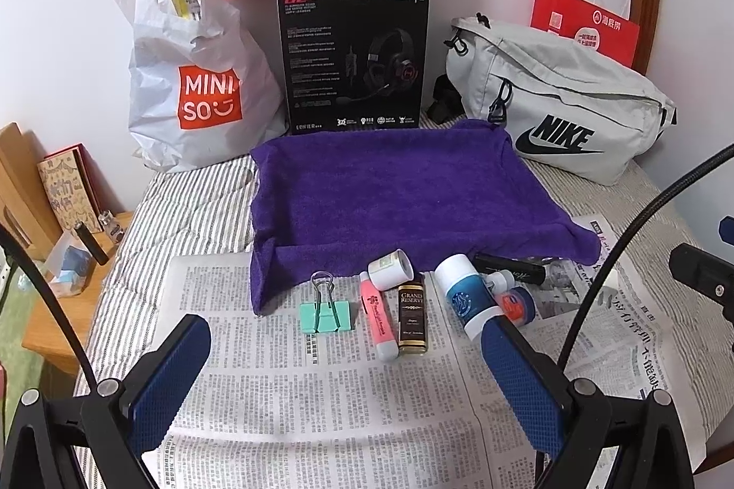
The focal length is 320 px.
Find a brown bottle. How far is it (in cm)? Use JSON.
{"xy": [411, 320], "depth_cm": 26.3}
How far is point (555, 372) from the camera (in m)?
0.068
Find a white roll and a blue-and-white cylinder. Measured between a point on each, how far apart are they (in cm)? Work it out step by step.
White roll: at (390, 269), depth ≈ 27.7 cm
Blue-and-white cylinder: at (463, 294), depth ≈ 25.5 cm
Offset in the image plane ≈ 6.3 cm
Depth offset = 27.7 − 25.5 = 2.2 cm
Straight-line distance = √(offset in the image plane² + depth offset²) = √(6.3² + 2.2²) = 6.7 cm
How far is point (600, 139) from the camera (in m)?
0.357
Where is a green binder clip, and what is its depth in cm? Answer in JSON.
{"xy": [326, 315], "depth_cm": 26.7}
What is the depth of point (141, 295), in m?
0.295
